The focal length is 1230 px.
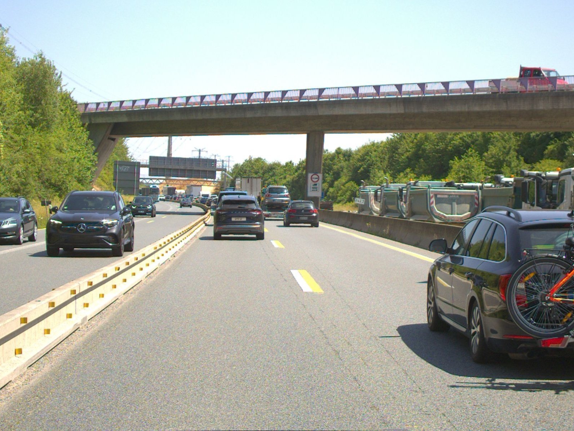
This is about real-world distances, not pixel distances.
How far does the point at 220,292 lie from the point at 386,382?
9.35 meters

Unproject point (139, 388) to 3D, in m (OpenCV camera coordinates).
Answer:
(-1.17, 1.36, 9.75)

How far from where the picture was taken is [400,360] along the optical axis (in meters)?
11.6

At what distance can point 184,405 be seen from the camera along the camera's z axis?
29.4 ft

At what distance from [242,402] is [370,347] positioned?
3.68m

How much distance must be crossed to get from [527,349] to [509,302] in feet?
2.07

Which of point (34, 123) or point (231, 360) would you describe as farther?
point (34, 123)

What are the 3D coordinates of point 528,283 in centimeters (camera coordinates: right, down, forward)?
(194, 54, 991)

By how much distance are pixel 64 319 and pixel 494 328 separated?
4.29 m

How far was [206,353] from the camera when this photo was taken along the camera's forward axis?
12.0m

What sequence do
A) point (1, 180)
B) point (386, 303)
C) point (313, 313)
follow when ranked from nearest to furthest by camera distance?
point (313, 313) → point (386, 303) → point (1, 180)

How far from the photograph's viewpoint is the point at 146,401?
9152 millimetres

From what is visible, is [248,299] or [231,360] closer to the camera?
[231,360]

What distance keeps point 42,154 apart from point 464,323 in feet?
196

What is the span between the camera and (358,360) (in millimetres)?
11631

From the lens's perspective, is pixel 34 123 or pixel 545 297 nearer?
pixel 545 297

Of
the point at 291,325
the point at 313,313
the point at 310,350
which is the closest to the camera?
the point at 310,350

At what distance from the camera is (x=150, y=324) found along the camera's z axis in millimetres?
14571

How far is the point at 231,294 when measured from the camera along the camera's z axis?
61.9ft

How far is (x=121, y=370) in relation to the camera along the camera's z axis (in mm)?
10718

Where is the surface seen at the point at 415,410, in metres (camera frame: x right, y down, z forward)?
(0.94, 1.42, 9.04)

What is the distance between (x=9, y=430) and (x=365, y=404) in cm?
267

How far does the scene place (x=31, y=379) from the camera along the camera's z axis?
32.8 feet
